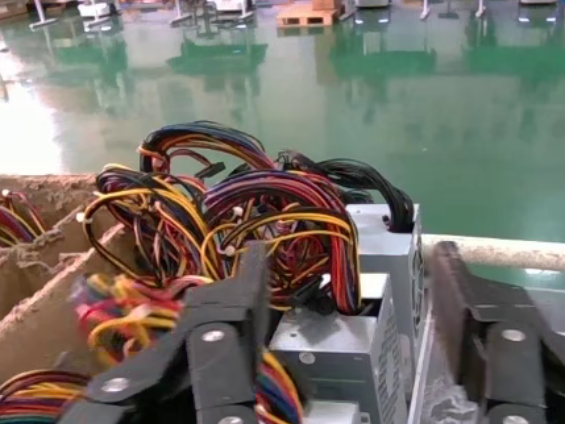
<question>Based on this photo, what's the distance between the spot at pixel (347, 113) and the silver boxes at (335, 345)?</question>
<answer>About 349.4 cm apart.</answer>
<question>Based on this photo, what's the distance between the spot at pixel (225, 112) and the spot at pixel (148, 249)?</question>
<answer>About 360.3 cm apart.</answer>
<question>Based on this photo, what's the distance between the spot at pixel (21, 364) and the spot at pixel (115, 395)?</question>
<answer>About 26.5 cm apart.</answer>
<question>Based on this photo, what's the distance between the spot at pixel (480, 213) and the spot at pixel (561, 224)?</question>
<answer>About 33.1 cm apart.</answer>
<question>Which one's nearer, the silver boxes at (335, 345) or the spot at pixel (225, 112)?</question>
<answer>the silver boxes at (335, 345)</answer>
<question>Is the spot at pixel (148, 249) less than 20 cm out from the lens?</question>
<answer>no</answer>
